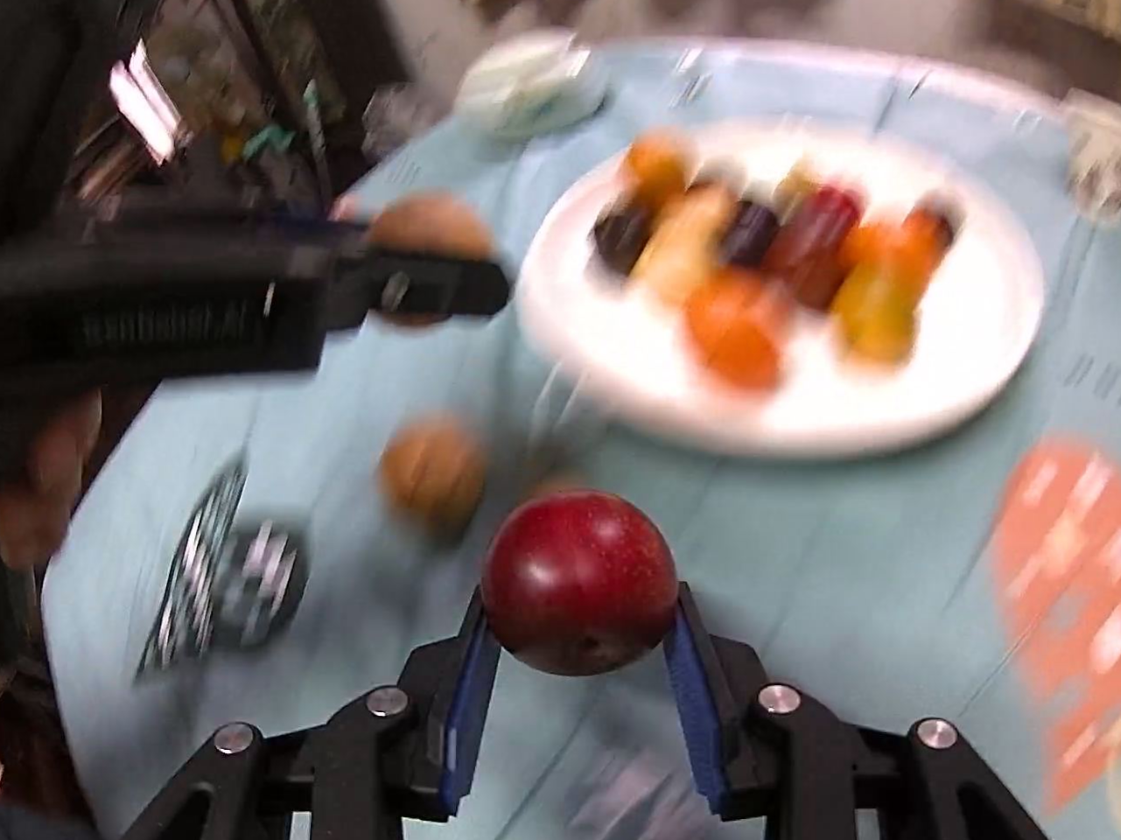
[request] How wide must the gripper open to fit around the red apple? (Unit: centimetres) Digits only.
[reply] 4.0
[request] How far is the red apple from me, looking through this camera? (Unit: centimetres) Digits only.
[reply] 10.0
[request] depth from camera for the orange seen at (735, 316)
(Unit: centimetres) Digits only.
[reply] 18.4
